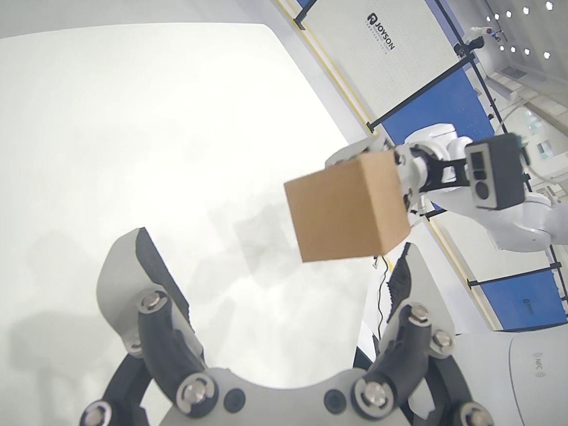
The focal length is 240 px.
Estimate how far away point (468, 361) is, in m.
0.41
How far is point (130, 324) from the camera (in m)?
0.08
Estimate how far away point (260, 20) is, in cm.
200.8
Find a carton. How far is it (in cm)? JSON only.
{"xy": [348, 208], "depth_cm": 18.9}
